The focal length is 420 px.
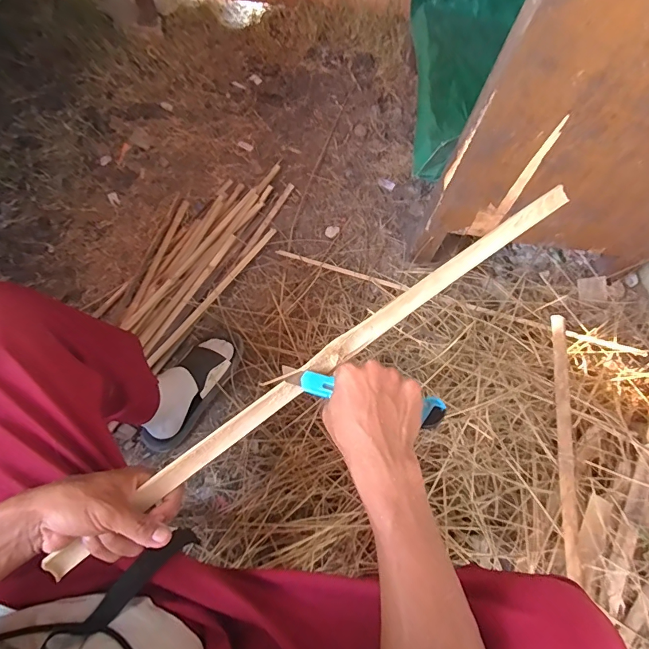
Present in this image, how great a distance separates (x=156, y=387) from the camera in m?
0.759

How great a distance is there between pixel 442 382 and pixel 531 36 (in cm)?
52.7

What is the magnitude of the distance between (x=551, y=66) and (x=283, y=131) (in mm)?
775

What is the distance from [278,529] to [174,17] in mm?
1537

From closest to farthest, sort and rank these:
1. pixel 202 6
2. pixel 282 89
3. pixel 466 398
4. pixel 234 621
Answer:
pixel 234 621 → pixel 466 398 → pixel 282 89 → pixel 202 6

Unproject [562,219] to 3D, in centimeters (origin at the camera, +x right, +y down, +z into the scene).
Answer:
(46.6, -20.6, 82.2)

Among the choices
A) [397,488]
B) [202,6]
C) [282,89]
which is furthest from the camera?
[202,6]

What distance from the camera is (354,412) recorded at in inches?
14.76

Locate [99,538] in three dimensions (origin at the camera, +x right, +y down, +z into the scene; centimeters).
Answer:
(-20.5, 19.4, 38.2)

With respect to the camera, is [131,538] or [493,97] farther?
[493,97]

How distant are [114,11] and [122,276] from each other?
0.905 m

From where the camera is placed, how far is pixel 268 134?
118.3 cm

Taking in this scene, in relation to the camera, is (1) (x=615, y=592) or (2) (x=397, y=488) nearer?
(2) (x=397, y=488)

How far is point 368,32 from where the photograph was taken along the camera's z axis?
129.8 centimetres

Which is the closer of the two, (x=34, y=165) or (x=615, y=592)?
(x=615, y=592)

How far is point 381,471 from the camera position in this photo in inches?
13.64

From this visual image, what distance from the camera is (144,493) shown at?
0.405m

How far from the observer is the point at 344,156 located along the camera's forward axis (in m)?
1.152

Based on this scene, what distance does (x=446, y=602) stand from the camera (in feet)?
1.011

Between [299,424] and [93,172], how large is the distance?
89.7 cm

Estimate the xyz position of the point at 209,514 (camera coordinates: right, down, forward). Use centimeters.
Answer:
(-21.3, 35.1, 77.7)

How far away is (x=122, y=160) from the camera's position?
3.742ft

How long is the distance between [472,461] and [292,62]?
1.240m
